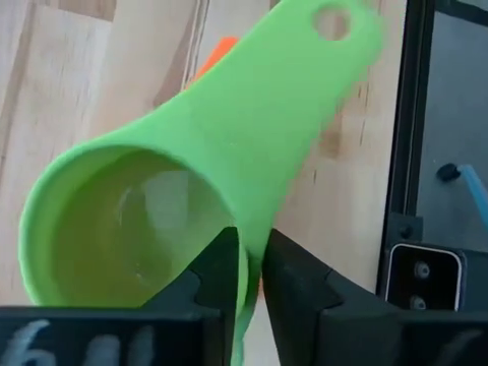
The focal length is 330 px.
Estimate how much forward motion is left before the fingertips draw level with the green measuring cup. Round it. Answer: Something like 4 centimetres.
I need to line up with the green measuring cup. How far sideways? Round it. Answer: 3 centimetres left.
